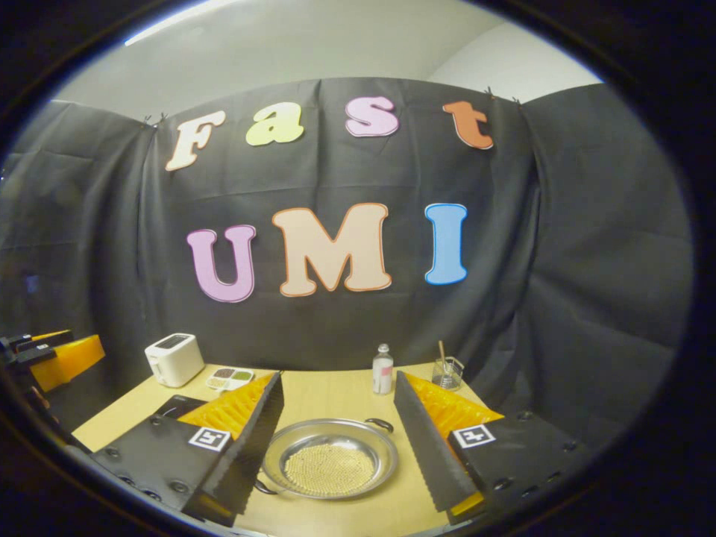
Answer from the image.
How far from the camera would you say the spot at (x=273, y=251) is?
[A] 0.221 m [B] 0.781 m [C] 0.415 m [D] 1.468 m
B
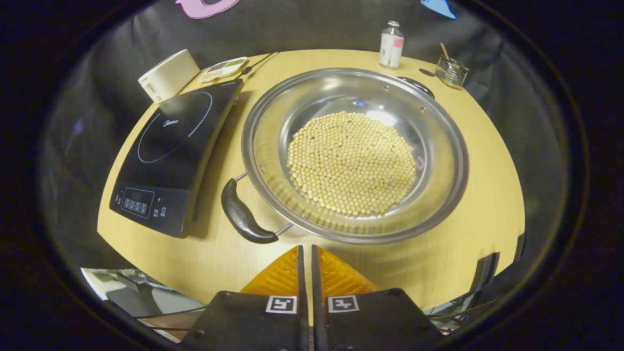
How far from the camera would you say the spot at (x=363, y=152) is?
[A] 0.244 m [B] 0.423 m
A
